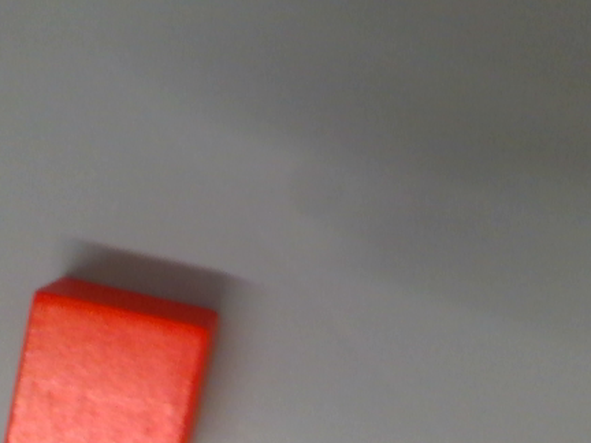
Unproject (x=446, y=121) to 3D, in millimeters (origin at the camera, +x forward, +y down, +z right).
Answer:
(224, -27, 41)

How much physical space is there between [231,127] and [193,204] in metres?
0.023

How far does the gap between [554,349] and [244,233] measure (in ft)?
0.295

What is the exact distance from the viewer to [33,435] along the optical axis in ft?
0.703

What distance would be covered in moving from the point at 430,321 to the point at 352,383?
0.027 metres

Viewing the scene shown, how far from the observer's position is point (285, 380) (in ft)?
0.759

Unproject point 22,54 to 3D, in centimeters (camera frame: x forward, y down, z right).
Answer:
(22.7, -4.5, -7.3)

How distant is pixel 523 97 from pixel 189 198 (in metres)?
0.094

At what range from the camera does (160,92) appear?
227 mm

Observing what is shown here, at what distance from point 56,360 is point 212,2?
102mm

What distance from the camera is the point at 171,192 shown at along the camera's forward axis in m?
0.229

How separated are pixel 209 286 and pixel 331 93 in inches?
2.45

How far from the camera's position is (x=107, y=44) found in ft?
0.743

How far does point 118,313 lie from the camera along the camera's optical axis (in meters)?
0.210

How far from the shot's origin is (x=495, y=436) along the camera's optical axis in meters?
0.229

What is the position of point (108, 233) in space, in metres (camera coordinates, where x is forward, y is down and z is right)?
(0.230, 0.003, -0.051)

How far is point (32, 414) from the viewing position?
0.214 metres

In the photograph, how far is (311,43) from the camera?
0.734ft
